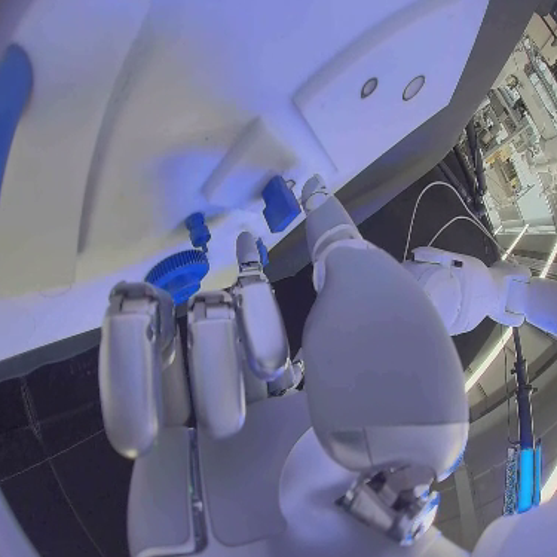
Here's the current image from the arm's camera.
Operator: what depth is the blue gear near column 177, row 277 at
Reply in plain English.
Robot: It's 6.3 in away.
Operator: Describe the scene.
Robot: A pale robotic hand with jointed fingers reaches toward a light-coloured surface holding a few small blue parts. The view is tilted, with a dark tiled floor below. Equipment and bright lights can be seen in the background on the right.
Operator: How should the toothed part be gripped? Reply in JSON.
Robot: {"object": "blue toothed wheel", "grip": "pinch gently across opposite sides of the rim", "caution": "avoid pressing hard on the teeth"}
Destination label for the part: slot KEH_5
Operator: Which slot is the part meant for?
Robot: Slot KEH_5
